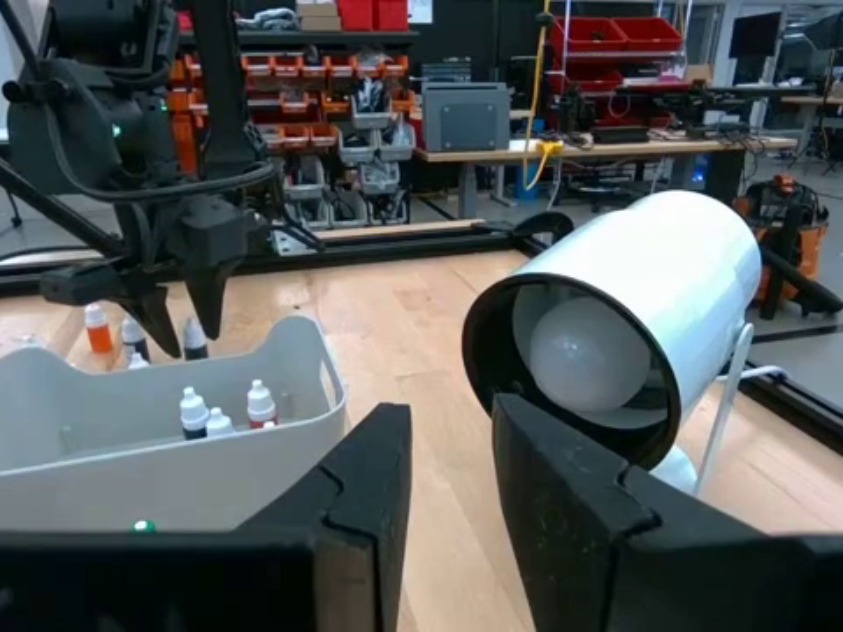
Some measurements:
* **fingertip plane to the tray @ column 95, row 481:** 11 centimeters
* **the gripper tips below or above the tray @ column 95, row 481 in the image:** above
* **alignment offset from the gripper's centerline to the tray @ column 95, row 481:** 15 centimeters to the left / 10 centimeters down
